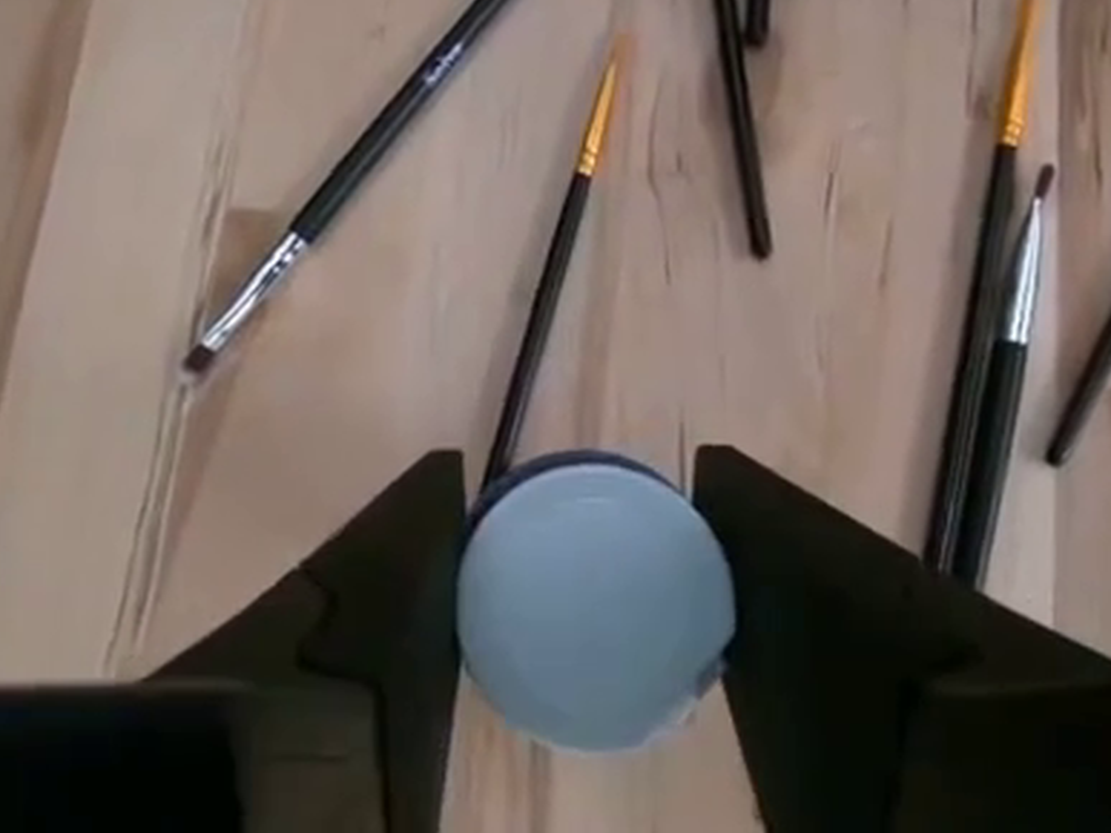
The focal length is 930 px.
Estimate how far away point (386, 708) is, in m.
0.06
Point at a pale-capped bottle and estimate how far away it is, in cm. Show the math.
Position in the image: (595, 596)
Edges: (597, 452), (597, 751)
Size in pixels = 751 − 452 = 299 px
Physical size ≈ 2.8 cm
Distance from the camera = focal length × physical size ÷ size in pixels = 930 × 2.8 ÷ 299 = 8.7 cm
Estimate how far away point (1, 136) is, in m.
0.22
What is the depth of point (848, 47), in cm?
20.2
